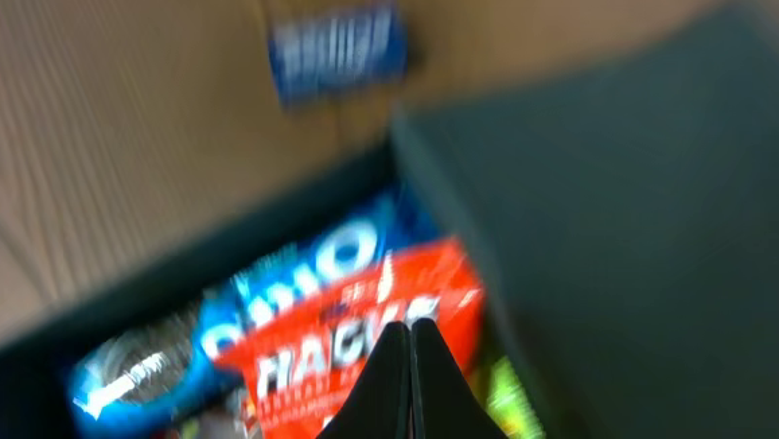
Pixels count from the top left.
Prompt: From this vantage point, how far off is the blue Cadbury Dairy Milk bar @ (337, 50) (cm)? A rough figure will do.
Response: Approximately 24 cm

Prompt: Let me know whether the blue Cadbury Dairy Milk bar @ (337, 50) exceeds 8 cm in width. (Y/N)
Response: N

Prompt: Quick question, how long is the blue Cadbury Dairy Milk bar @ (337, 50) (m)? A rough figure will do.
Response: Approximately 0.08 m

